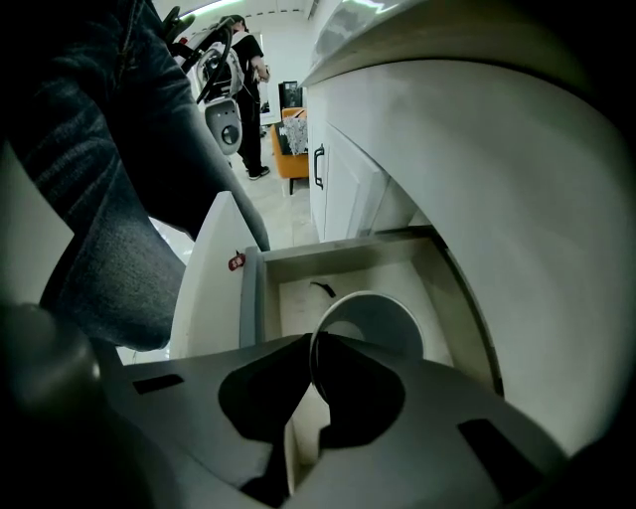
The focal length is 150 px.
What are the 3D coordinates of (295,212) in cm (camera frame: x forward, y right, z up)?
(105.1, -17.0, 34.8)

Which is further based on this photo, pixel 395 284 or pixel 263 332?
pixel 395 284

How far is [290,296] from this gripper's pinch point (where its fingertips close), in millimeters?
94

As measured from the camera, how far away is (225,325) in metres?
0.085

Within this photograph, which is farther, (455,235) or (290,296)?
(290,296)

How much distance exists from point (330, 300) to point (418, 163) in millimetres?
173

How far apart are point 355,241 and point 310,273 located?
73 mm

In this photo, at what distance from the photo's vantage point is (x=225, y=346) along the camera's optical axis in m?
0.079

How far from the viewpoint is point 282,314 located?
7.21 inches

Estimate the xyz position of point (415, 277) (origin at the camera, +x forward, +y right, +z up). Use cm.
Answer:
(20.7, 15.1, -2.8)

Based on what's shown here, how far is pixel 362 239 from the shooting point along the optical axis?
6.81 inches

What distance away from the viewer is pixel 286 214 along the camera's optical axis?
1.044 m

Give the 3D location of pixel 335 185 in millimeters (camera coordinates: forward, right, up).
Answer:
(296, 35, 159)

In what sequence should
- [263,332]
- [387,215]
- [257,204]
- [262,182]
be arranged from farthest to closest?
[262,182], [257,204], [387,215], [263,332]

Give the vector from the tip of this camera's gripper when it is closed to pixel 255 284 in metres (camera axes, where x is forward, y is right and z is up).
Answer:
(0.018, -0.049, 0.031)

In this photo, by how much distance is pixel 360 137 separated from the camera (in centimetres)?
14.4

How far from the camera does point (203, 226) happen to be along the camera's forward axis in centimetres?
9.5

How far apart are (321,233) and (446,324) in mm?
532

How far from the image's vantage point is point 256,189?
1.241 metres

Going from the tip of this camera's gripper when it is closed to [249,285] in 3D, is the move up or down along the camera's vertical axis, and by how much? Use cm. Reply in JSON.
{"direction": "up", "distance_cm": 3.0}

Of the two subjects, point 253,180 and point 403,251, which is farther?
point 253,180

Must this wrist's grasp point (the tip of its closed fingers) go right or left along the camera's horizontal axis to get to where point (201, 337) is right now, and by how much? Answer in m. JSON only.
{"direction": "left", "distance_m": 0.055}

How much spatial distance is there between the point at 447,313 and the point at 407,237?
11.8 centimetres

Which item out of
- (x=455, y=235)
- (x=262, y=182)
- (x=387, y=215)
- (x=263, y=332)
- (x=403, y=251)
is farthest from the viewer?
(x=262, y=182)

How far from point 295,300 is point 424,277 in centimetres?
19.4

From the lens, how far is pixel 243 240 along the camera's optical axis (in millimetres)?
142

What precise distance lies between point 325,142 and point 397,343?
412mm
